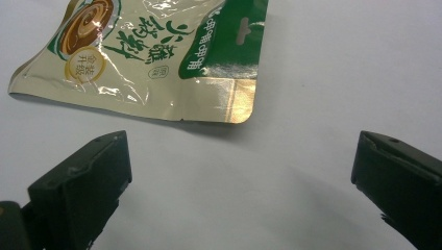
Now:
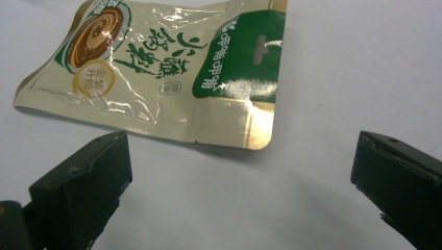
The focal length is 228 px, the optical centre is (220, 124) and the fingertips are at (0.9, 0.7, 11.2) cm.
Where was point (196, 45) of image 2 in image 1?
[184, 31]
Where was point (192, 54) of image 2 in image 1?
[179, 40]
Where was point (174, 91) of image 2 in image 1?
[162, 74]
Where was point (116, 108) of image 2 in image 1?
[106, 92]
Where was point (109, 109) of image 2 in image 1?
[100, 93]
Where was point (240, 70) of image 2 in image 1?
[223, 50]
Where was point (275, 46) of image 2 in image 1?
[258, 26]
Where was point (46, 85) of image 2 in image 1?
[39, 72]
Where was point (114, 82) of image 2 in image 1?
[104, 68]
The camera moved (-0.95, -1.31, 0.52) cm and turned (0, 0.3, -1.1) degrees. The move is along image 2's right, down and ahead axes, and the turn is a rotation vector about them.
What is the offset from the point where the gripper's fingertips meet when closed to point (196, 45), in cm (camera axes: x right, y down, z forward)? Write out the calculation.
Match in image 1: (184, 31)
Lens distortion: small
Without the rotation = (184, 31) rotated by (0, -0.3, 1.1) degrees = (185, 30)
Parallax in y = 30 - 45 = -15 px
Pixels from centre = 30 - 124 = -94 px
Depth = (focal length · move down - pixels from centre · move ahead) / parallax = (228 · (-1.31) - (-94) · 0.52) / (-15) = (-298.68 - (-48.88)) / (-15) = -249.8 / (-15) = 16.7 cm
Right of the camera = (x - centre x) · depth / focal length = (196 - 220) · 16.7 / 228 = -1.8 cm
Down from the camera = (y - centre y) · depth / focal length = (45 - 124) · 16.7 / 228 = -5.8 cm
Offset = (right, down, depth) - fingertips = (-1.8, -5.8, 16.7) - (0.9, 0.7, 11.2) = (-2.7, -6.5, 5.5) cm
Between the fingers? no
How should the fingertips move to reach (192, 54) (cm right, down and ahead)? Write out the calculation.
Match in image 1: (179, 40)
Lens distortion: small
Without the rotation = (179, 40) rotated by (0, -0.3, 1.1) degrees = (179, 39)
Parallax in y = 39 - 54 = -15 px
Pixels from centre = 39 - 124 = -85 px
Depth = (focal length · move down - pixels from centre · move ahead) / parallax = (228 · (-1.31) - (-85) · 0.52) / (-15) = (-298.68 - (-44.2)) / (-15) = -254.48 / (-15) = 17.0 cm
Right of the camera = (x - centre x) · depth / focal length = (192 - 220) · 17.0 / 228 = -2.1 cm
Down from the camera = (y - centre y) · depth / focal length = (54 - 124) · 17.0 / 228 = -5.2 cm
Offset = (right, down, depth) - fingertips = (-2.1, -5.2, 17.0) - (0.9, 0.7, 11.2) = (-3.0, -5.9, 5.8) cm
Between the fingers? no
